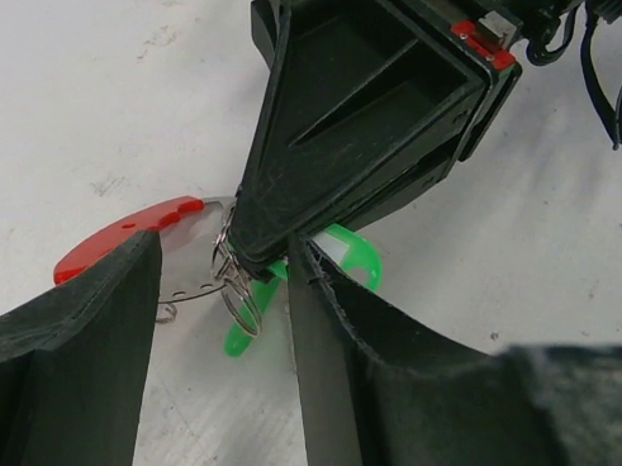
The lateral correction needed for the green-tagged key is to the right.
